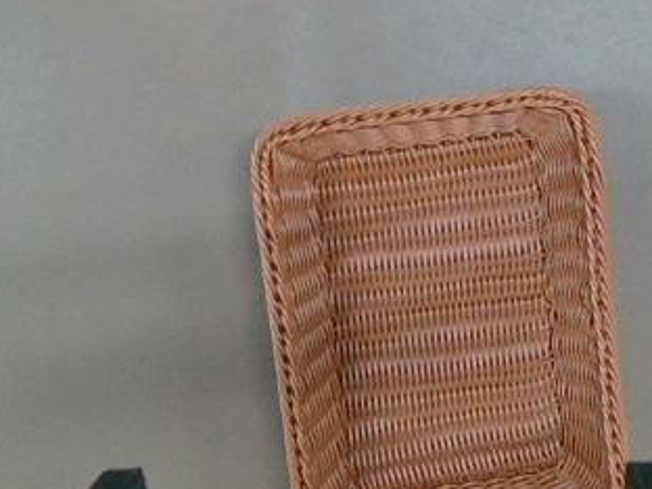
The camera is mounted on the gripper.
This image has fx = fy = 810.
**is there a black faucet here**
Nope.

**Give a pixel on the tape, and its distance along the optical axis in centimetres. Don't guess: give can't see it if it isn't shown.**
can't see it

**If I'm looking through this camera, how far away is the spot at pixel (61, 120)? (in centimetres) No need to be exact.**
65 centimeters.

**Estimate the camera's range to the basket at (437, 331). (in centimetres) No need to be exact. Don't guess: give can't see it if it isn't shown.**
64 centimeters.

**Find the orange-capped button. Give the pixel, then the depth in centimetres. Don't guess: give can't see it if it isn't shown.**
can't see it

